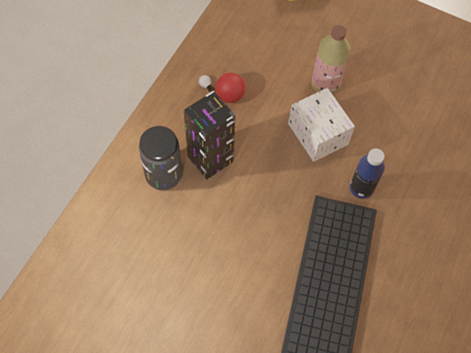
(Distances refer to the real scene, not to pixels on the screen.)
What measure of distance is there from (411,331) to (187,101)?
681 millimetres

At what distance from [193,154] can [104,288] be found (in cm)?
32.5

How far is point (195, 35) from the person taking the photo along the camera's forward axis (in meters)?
1.623

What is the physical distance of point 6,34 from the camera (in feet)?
7.722

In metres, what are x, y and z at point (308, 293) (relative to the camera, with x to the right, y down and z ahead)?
(0.143, 0.228, 1.350)

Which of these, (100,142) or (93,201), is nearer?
(93,201)

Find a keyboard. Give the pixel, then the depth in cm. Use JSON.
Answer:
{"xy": [330, 279], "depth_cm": 136.3}

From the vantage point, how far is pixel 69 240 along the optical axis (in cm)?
139.9

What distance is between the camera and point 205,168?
1417 mm

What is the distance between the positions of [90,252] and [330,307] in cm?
48.8

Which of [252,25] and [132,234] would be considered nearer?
[132,234]

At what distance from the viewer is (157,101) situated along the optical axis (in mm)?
1544

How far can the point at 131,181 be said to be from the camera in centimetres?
145.9

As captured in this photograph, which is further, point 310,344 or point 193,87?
point 193,87

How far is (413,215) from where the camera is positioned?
1.440 m

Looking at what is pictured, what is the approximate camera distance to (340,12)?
166.2 cm

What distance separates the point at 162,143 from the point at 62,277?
0.333m

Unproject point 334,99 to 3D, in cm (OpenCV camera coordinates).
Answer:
(20.9, -16.2, 146.1)
